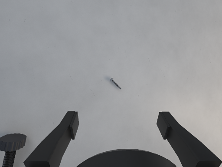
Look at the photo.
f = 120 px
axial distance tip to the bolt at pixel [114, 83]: 0.10 m.
